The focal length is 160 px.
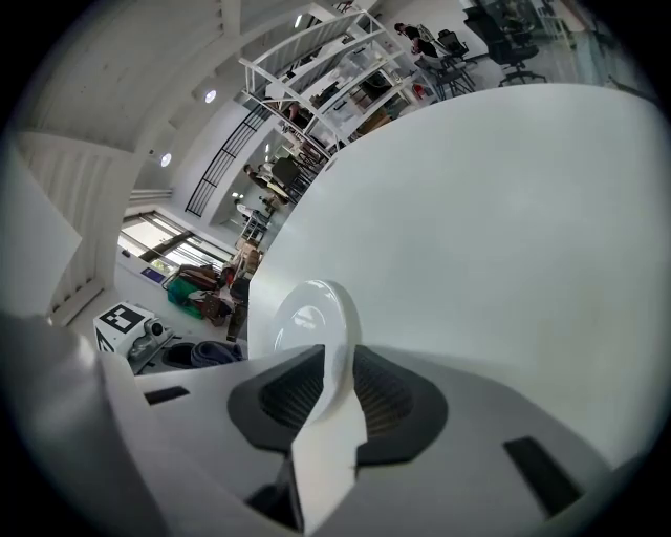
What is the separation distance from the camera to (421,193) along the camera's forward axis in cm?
14.5

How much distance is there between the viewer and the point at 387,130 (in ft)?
0.919

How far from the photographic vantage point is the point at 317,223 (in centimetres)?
32.3

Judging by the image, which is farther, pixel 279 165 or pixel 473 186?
pixel 279 165

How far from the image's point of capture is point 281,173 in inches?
96.89

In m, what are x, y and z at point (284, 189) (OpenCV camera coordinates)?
(-1.045, -1.577, 2.831)

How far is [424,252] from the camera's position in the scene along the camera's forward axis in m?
0.120

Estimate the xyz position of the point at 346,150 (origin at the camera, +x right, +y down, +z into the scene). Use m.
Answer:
(0.027, -0.371, 0.425)

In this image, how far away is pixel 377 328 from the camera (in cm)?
12.2

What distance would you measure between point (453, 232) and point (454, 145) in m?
0.126

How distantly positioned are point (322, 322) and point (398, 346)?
8.3cm

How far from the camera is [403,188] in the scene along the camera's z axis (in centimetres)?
17.0

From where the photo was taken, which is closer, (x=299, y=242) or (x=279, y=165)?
(x=299, y=242)

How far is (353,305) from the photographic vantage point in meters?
0.150

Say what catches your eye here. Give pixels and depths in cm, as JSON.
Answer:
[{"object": "plate", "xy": [316, 319], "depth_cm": 17.4}]

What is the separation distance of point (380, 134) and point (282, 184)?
2.856 metres

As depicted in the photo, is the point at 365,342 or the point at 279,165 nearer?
the point at 365,342

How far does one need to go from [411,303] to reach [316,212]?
0.317 meters
